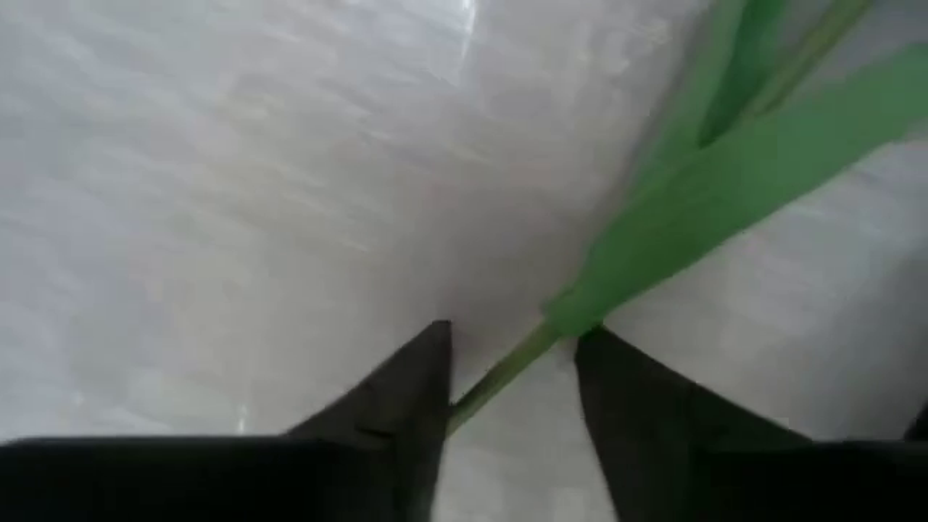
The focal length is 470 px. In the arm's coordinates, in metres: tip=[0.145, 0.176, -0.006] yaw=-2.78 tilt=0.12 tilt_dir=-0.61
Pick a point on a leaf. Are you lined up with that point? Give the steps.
Leaf: at (772, 160)
Where the gripper would land: (514, 338)
Offset right in the image ≈ 0.051 m
Offset up in the image ≈ 0.042 m
Image right, in the arm's axes = (cos(yaw), sin(yaw)) = (cos(-2.78), sin(-2.78)) = (-0.935, -0.354)
Image up, in the arm's axes = (-sin(yaw), cos(yaw)) = (0.354, -0.935)
Move = offset right * image right + offset up * image up = 0.051 * (-0.935, -0.354) + 0.042 * (0.354, -0.935) = (-0.033, -0.057) m
Goal = tip + move = (0.145, 0.176) + (-0.033, -0.057) = (0.112, 0.119) m
Length of the move = sqrt((-0.033)^2 + (-0.057)^2) = 0.066 m
Lined up (within 0.02 m)? 0.066 >= 0.02, so no
